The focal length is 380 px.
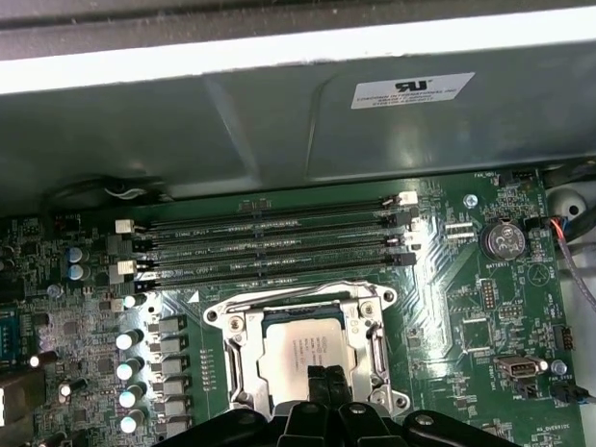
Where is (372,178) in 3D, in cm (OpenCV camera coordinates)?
(4.0, -2.4, 20.7)

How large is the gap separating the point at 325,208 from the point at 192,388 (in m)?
0.118

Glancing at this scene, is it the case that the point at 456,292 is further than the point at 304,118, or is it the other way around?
the point at 456,292

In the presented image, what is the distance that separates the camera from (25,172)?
0.145 metres

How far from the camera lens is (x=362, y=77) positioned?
0.310 feet

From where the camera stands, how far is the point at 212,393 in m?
0.197

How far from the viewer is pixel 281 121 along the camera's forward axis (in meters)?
0.121

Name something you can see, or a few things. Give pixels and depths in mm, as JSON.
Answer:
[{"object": "cpu cover", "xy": [241, 363], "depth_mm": 194}]

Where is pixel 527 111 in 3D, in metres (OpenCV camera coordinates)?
(0.079, -0.038, 0.130)

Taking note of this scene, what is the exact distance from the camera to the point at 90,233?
0.204 m

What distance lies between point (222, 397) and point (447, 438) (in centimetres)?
13.0

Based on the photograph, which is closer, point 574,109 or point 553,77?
point 553,77

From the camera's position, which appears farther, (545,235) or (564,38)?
(545,235)

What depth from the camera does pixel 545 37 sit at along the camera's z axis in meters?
0.062

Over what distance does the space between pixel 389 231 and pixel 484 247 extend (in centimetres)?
5.4

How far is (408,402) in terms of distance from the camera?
0.197m

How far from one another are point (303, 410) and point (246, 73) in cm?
9.2

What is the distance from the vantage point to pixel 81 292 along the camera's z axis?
0.659ft
